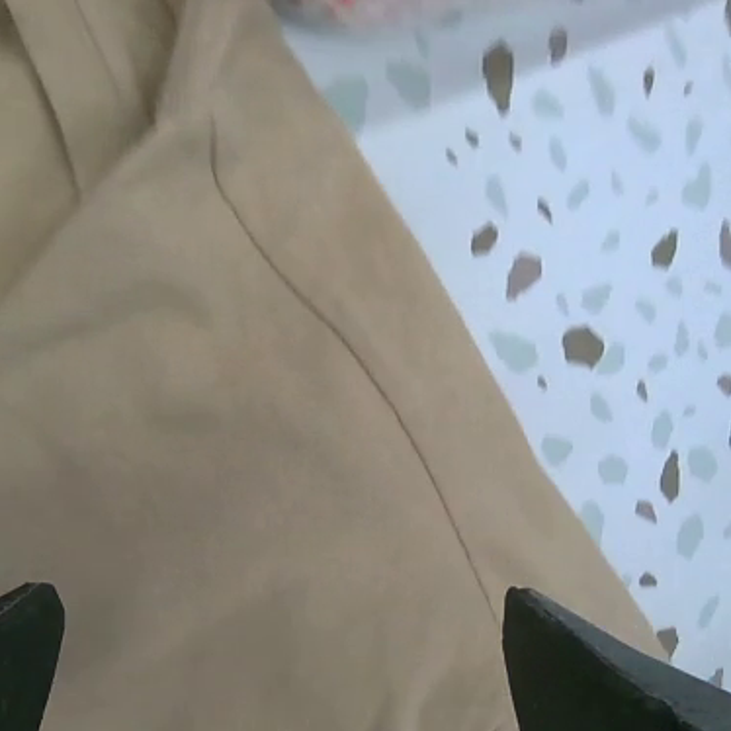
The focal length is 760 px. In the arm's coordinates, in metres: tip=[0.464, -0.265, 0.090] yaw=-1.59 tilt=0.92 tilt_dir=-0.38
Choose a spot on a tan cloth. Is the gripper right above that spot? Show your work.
Tan cloth: pixel (98, 327)
Spot straight below the gripper: (178, 561)
Error right in the image ≈ -0.022 m
Error up in the image ≈ 0.065 m
Image right, in the arm's axes = (cos(yaw), sin(yaw)) = (cos(-1.59), sin(-1.59)) = (-0.019, -1.000)
Image up, in the arm's axes = (-sin(yaw), cos(yaw)) = (1.000, -0.019)
Move = error right · image right + error up · image up = -0.022 · (-0.019, -1.000) + 0.065 · (1.000, -0.019) = (0.065, 0.021) m
New position = tip + move = (0.464, -0.265) + (0.065, 0.021) = (0.529, -0.244) m
Distance to move = √(0.065² + 0.021²) = 0.068 m
Lined up (within 0.02 m)? 0.068 ≥ 0.02, so no
